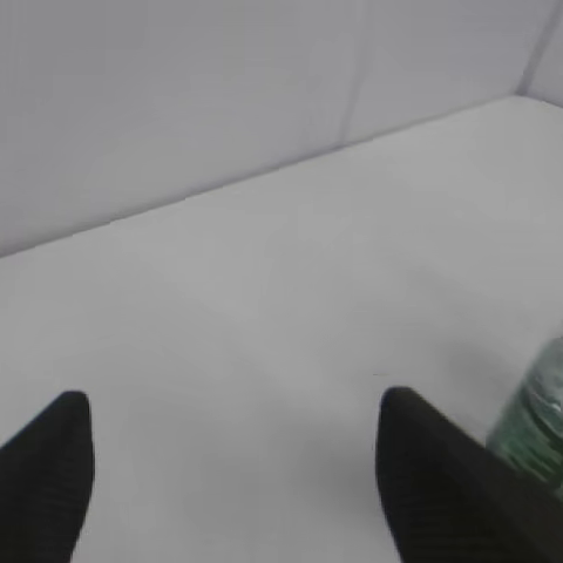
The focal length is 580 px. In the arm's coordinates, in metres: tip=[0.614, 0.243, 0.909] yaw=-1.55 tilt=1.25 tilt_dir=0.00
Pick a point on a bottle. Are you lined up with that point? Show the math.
Bottle: at (544, 436)
Going straight down, the gripper lands: below the image
Offset right in the image ≈ 0.137 m
Offset up in the image ≈ 0.071 m
Image right, in the arm's axes = (cos(yaw), sin(yaw)) = (cos(-1.55), sin(-1.55)) = (0.021, -1.000)
Image up, in the arm's axes = (-sin(yaw), cos(yaw)) = (1.000, 0.021)
Move = offset right × image right + offset up × image up = 0.137 × (0.021, -1.000) + 0.071 × (1.000, 0.021) = (0.074, -0.136) m
New position = tip + move = (0.614, 0.243) + (0.074, -0.136) = (0.688, 0.107) m
Distance to move = √(0.074² + (-0.136)²) = 0.155 m
Lined up (within 0.02 m)? 0.155 ≥ 0.02, so no
